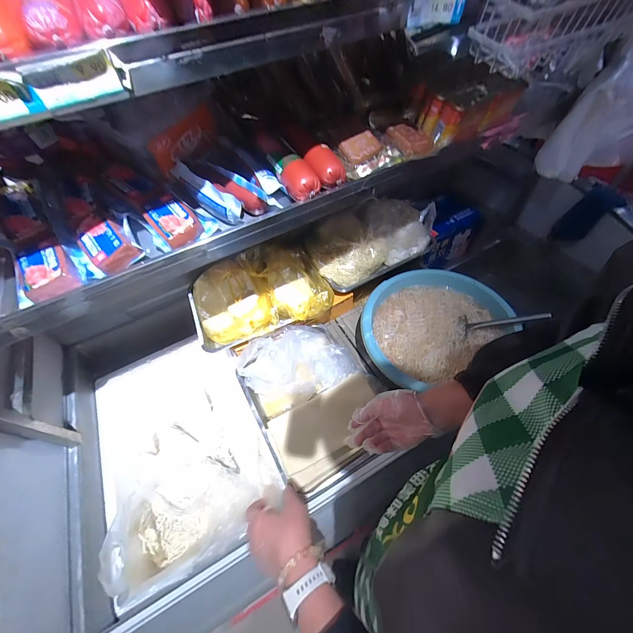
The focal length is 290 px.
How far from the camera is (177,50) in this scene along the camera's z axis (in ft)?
1.022

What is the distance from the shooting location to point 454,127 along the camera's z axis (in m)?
0.575

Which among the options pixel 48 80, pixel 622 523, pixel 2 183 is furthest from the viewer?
pixel 2 183

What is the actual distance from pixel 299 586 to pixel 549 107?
100.6 cm

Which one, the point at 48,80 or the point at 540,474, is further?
the point at 48,80

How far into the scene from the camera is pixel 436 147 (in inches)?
23.24

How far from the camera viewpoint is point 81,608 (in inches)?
21.23

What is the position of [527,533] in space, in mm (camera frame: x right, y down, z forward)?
(97, 99, 132)

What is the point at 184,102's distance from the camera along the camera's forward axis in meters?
0.487

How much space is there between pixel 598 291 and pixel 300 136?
20.95 inches

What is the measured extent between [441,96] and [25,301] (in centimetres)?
81.3

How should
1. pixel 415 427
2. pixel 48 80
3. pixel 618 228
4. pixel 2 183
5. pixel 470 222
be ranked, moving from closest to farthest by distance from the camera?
pixel 48 80 < pixel 415 427 < pixel 2 183 < pixel 618 228 < pixel 470 222

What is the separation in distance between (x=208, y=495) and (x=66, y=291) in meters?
0.537

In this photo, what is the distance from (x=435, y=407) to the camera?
1.323ft

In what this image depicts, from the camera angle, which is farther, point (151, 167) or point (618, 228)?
point (618, 228)

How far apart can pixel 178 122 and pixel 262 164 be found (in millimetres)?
152

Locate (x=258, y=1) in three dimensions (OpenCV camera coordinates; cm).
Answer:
(-6.9, -37.2, 34.1)

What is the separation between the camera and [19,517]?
0.527 m

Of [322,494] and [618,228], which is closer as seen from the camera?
[322,494]

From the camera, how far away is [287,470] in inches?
24.29

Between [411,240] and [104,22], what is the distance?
777 mm

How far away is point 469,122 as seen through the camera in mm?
571

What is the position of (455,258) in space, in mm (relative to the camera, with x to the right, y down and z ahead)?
(568, -238, 1178)
